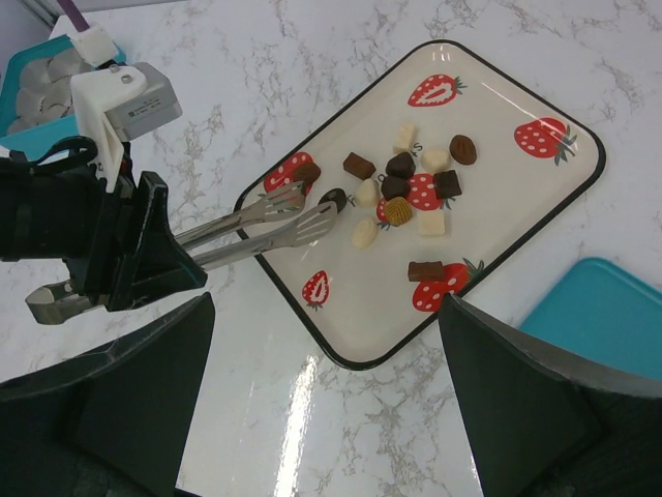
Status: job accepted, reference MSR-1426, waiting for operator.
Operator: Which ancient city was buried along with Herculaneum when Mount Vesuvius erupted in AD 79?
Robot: Pompeii
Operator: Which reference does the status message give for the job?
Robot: MSR-1426
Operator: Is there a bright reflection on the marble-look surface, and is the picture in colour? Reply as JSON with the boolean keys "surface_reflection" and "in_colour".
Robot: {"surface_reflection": true, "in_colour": true}
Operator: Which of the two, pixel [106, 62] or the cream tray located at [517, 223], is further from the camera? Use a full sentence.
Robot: Of pixel [106, 62] and the cream tray located at [517, 223], the more remote from the camera is the cream tray located at [517, 223].
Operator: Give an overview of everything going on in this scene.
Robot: A pale tray with a dark rim and strawberry pictures sits on a white, grey-veined marble-look surface, holding a scatter of small brown and cream pieces that look like chocolates. A black and white robotic device on the left reaches over the tray with metal tongs. Teal items are partly visible at the upper left and the right, and two dark shapes stick in from the bottom of the view.
